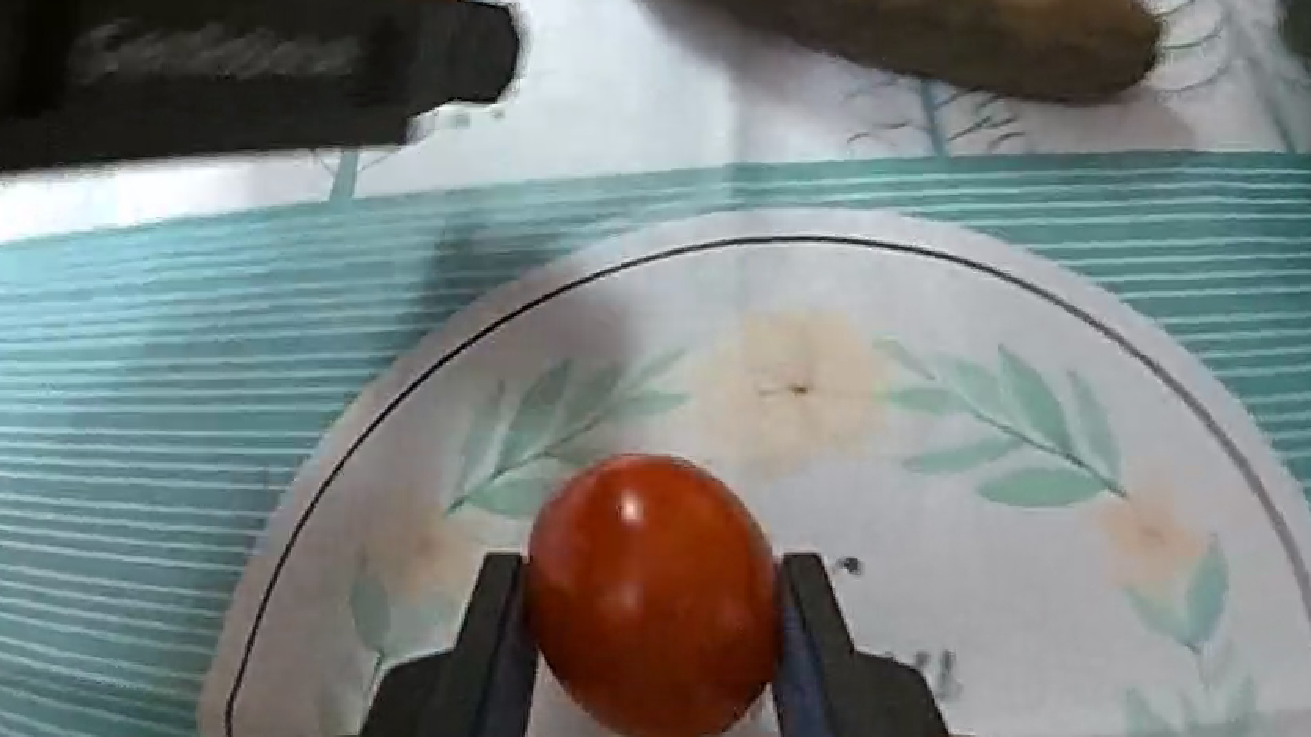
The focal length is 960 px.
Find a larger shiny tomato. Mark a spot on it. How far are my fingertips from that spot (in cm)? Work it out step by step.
Where the fingertips would meet: pixel (658, 595), depth ≈ 12.9 cm
Larger shiny tomato: pixel (649, 579), depth ≈ 10.5 cm
Ahead = object depth - fingertip depth = 10.5 - 12.9 = -2.4 cm
Right of the fingertips ≈ -0.1 cm
Down from the fingertips ≈ -0.9 cm
Distance = √(ahead² + right² + down²) = √((-2.4)² + (-0.1)² + (-0.9)²) = 2.6 cm
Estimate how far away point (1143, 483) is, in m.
0.143
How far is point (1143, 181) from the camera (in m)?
0.169
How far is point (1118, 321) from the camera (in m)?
0.157
